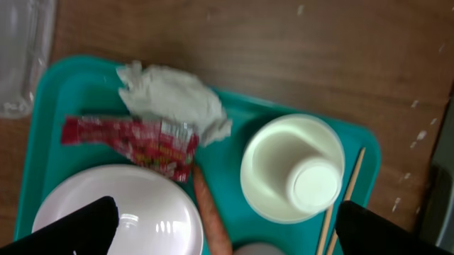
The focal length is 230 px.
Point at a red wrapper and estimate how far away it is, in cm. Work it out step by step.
Location: (157, 142)
Edge pixels: (70, 116), (193, 156)
Size in pixels = sqrt((193 - 70)**2 + (156 - 116)**2) = 129 px
Physical size ~ 12.6 cm
Depth = focal length * physical size / size in pixels = 230 * 12.6 / 129 = 22.5 cm
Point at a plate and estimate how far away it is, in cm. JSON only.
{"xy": [159, 229], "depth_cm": 28.3}
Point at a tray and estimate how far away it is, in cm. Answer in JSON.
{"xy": [81, 83], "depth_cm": 24.9}
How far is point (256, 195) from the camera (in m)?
0.25
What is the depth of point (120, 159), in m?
0.27
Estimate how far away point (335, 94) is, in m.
0.29
